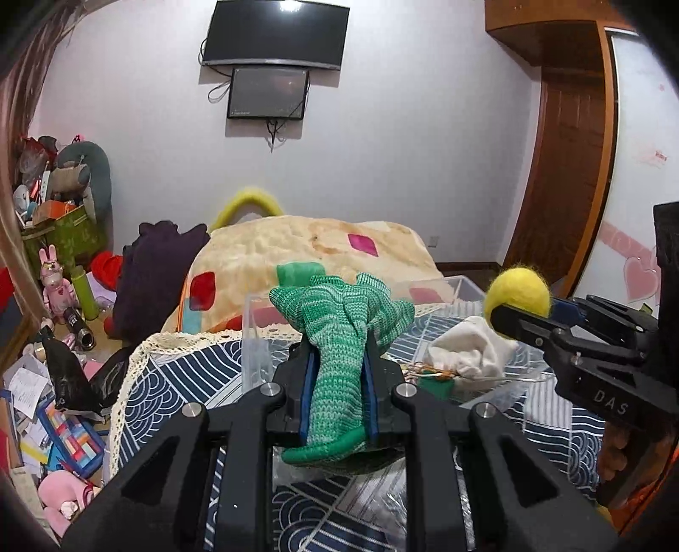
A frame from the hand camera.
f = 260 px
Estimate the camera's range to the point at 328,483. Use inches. It's about 6.0 inches away.
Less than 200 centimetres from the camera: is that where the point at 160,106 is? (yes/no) Yes.
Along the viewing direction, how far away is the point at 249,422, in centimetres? The camera is 6.0 centimetres from the point at 249,422.
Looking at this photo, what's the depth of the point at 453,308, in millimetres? Its depth is about 314 millimetres.
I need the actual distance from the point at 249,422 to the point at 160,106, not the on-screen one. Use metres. Straight line: 1.577 metres.
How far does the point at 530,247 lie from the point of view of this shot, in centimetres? The depth is 177.7 centimetres.
